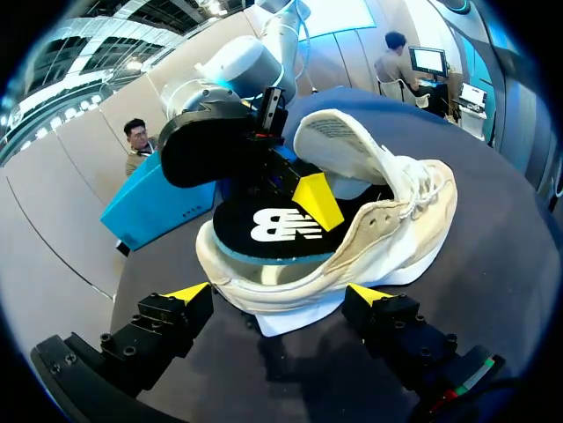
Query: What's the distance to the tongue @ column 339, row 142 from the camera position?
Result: Roughly 0.114 meters from the viewpoint.
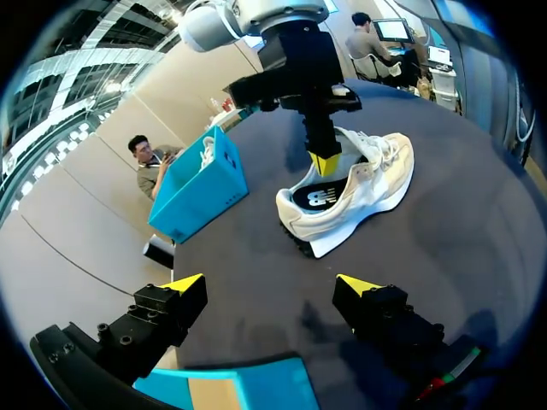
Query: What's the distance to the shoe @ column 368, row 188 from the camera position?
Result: Roughly 0.228 meters from the viewpoint.
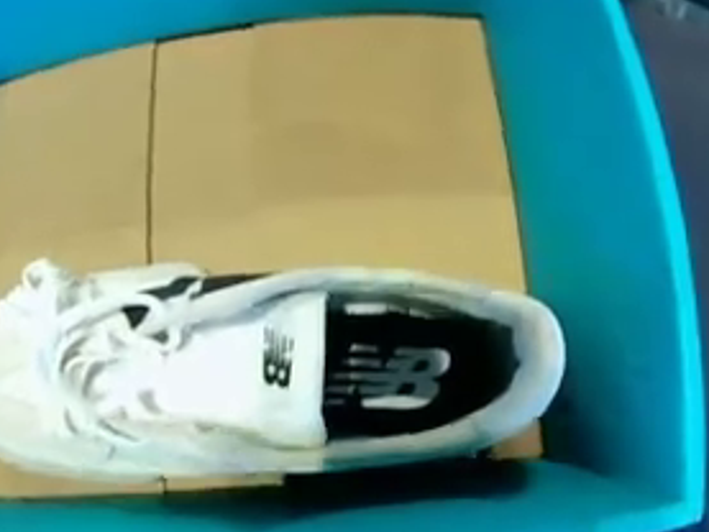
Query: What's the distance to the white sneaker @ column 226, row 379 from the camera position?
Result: Roughly 0.184 meters from the viewpoint.
